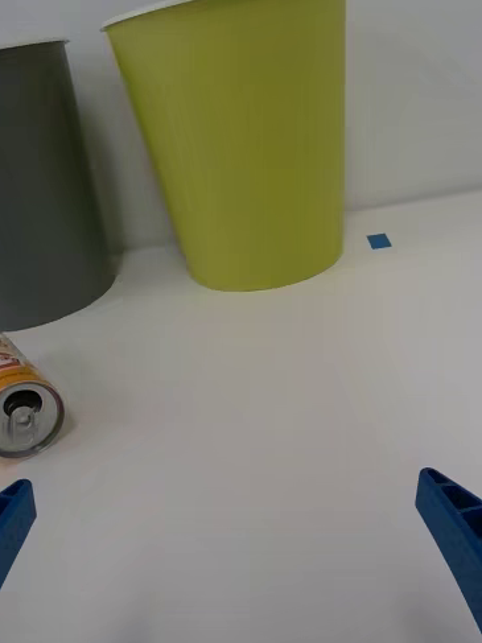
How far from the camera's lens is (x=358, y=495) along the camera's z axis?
0.25 meters

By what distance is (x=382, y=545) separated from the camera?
22.1cm

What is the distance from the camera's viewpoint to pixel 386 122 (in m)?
0.57

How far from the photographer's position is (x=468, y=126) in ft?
1.89

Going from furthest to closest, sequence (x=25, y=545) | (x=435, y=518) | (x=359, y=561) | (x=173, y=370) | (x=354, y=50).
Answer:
(x=354, y=50)
(x=173, y=370)
(x=25, y=545)
(x=359, y=561)
(x=435, y=518)

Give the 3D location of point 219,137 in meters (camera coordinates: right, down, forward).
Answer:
(-0.016, -0.140, 0.400)

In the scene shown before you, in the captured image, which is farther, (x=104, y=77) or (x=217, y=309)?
(x=104, y=77)

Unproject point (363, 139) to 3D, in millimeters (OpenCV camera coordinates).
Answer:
(135, -200, 579)

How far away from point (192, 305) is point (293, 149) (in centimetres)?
15.7

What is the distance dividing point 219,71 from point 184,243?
162mm

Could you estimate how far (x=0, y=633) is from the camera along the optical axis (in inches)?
8.39

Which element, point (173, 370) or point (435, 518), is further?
point (173, 370)

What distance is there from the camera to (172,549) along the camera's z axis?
0.24 metres

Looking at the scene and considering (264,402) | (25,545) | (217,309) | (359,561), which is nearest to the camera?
(359,561)

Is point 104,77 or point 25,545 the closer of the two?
point 25,545

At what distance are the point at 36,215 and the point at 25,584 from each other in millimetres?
312

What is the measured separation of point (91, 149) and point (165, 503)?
439 mm

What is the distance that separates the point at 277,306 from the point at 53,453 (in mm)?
213

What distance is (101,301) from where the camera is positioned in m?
0.51

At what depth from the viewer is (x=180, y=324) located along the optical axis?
438 mm

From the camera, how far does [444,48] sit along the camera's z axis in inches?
21.11

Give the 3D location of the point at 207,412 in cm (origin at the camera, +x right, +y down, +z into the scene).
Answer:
(-2.1, 5.8, 32.6)

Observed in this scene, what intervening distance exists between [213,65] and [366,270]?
0.21m
